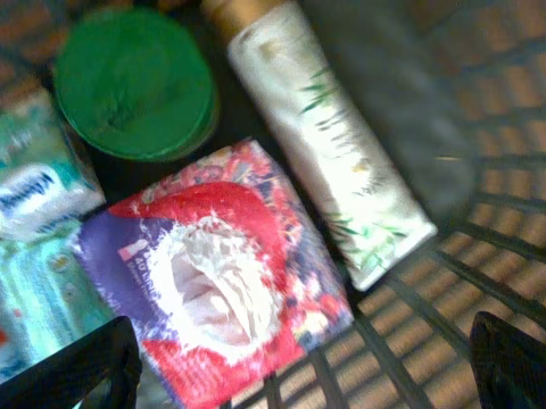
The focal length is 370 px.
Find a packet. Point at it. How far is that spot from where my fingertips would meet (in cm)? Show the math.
Where the fingertips would meet: at (303, 336), depth ≈ 9.5 cm
Packet: at (205, 257), depth ≈ 19.9 cm
Forward = object depth − fingertip depth = 19.9 − 9.5 = 10.4 cm
Right of the fingertips ≈ -5.4 cm
Down from the fingertips ≈ -0.6 cm
Total distance = √(forward² + right² + down²) = √(10.4² + (-5.4)² + (-0.6)²) = 11.7 cm
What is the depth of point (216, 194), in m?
0.202
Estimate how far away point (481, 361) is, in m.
0.088
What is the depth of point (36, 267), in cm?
20.9
